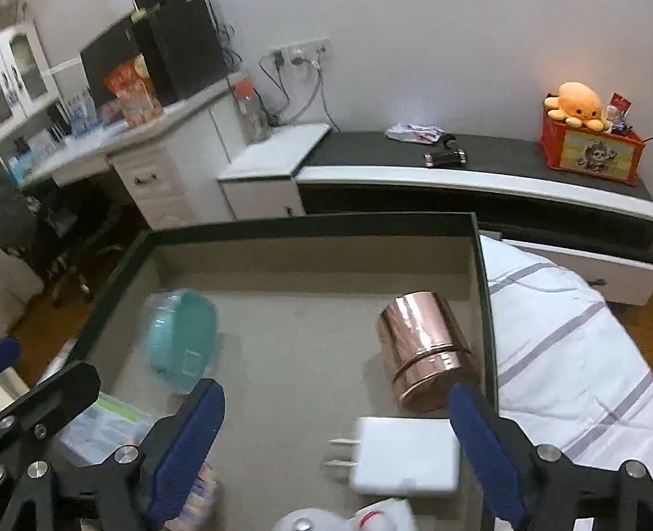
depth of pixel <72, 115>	1578 mm
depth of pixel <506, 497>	59 mm
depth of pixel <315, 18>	980 mm
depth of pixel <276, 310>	256 mm
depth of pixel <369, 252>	245 mm
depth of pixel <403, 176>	942 mm
